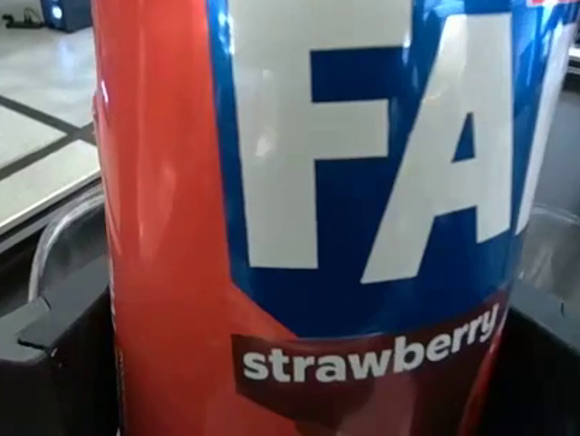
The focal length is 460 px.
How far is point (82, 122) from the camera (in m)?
2.037
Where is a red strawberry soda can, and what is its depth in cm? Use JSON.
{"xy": [333, 58], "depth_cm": 5.0}
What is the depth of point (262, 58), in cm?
5.1
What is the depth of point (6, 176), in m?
1.676
